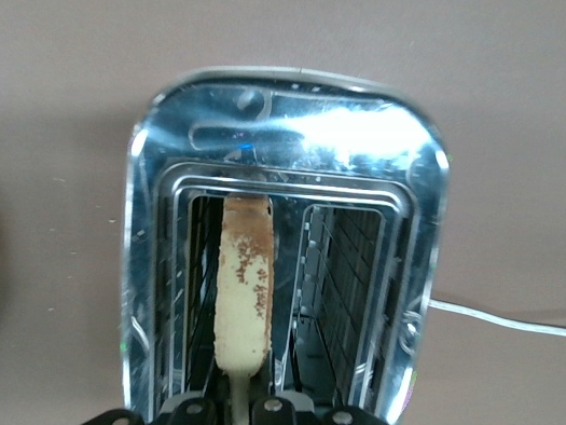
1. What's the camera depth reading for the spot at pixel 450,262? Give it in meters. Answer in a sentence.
I'd estimate 0.398 m.
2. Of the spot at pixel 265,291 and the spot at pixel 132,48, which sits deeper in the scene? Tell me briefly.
Farther: the spot at pixel 132,48
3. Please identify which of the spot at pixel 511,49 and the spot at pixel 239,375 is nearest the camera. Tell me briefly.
the spot at pixel 239,375
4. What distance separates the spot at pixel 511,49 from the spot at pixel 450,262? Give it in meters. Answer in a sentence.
I'd say 0.192 m.
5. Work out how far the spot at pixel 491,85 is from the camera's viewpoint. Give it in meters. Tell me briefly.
Maybe 0.360 m.
